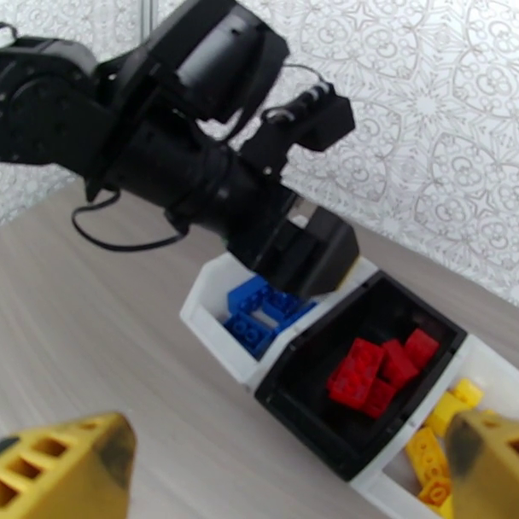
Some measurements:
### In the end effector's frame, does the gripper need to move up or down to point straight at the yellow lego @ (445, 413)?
The gripper should go down.

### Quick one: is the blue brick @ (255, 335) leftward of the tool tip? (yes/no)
Yes

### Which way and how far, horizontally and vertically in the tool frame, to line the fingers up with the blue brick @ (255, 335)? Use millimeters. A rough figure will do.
Move the gripper 41 mm to the left and 151 mm down.

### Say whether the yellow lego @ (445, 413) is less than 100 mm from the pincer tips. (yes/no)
No

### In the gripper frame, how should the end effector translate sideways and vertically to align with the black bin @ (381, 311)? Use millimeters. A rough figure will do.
The alignment correction needed for the black bin @ (381, 311) in gripper coordinates is 97 mm to the right and 142 mm down.

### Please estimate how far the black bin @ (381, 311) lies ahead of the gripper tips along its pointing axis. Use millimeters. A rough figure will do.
266 mm or so.

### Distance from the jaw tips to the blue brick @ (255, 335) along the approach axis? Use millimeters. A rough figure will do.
235 mm ahead.

